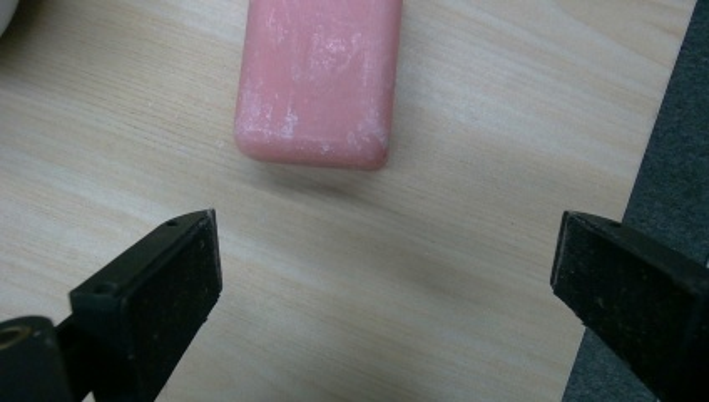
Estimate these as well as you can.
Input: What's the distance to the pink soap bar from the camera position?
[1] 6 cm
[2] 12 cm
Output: 2
